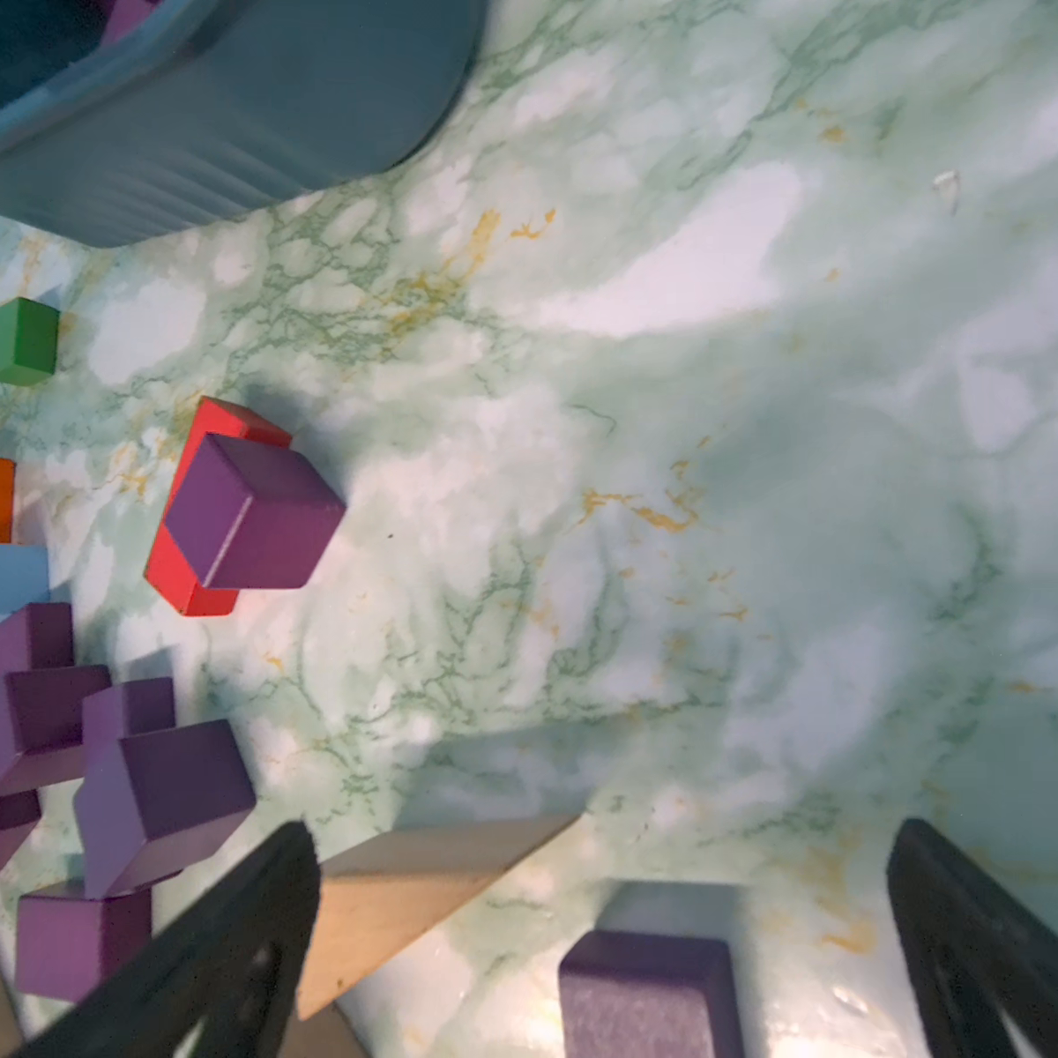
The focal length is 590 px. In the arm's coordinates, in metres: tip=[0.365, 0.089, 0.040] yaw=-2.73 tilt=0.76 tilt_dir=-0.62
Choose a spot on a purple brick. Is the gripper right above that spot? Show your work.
Purple brick: at (650, 988)
Where the gripper would land: (656, 802)
Gap right in the picture ≈ 0.004 m
Gap up in the picture ≈ -0.026 m
Picture right, in the arm's axes = (cos(yaw), sin(yaw)) = (cos(-2.73), sin(-2.73)) = (-0.916, -0.400)
Picture up, in the arm's axes = (-sin(yaw), cos(yaw)) = (0.400, -0.916)
Move = gap right × picture right + gap up × picture up = 0.004 × (-0.916, -0.400) + (-0.026) × (0.400, -0.916) = (-0.014, 0.022) m
New position = tip + move = (0.365, 0.089) + (-0.014, 0.022) = (0.351, 0.111) m
Length of the move = √((-0.014)² + 0.022²) = 0.026 m
Lined up (within 0.02 m)? 0.026 ≥ 0.02, so no
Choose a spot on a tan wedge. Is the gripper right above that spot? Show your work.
Tan wedge: at (424, 880)
Where the gripper would land: (656, 802)
Gap right in the picture ≈ -0.035 m
Gap up in the picture ≈ -0.011 m
Picture right, in the arm's axes = (cos(yaw), sin(yaw)) = (cos(-2.73), sin(-2.73)) = (-0.916, -0.400)
Picture up, in the arm's axes = (-sin(yaw), cos(yaw)) = (0.400, -0.916)
Move = gap right × picture right + gap up × picture up = -0.035 × (-0.916, -0.400) + (-0.011) × (0.400, -0.916) = (0.028, 0.024) m
New position = tip + move = (0.365, 0.089) + (0.028, 0.024) = (0.393, 0.113) m
Length of the move = √(0.028² + 0.024²) = 0.037 m
Lined up (within 0.02 m)? 0.037 ≥ 0.02, so no
